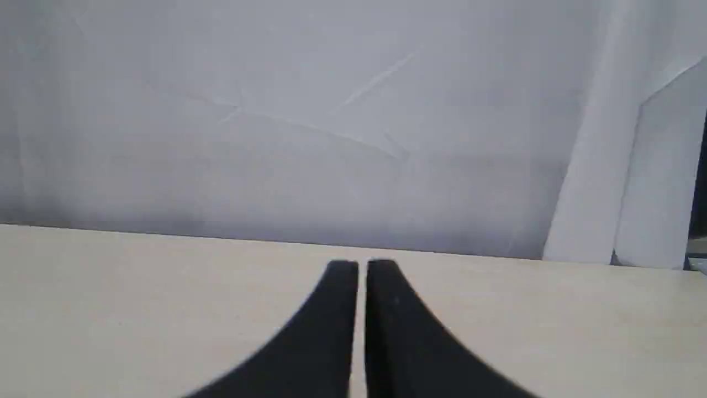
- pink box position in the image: Not visible.
- point (626, 197) distance to camera: 69.9 centimeters.
- point (284, 127) camera distance: 72.7 centimeters.
